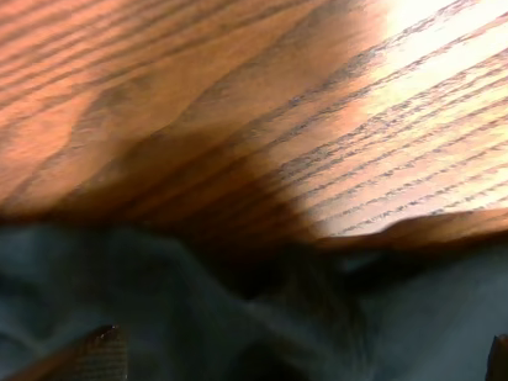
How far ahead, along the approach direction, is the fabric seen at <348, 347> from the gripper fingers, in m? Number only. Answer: 0.052
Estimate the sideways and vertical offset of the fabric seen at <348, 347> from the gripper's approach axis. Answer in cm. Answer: right 1.7 and down 5.2
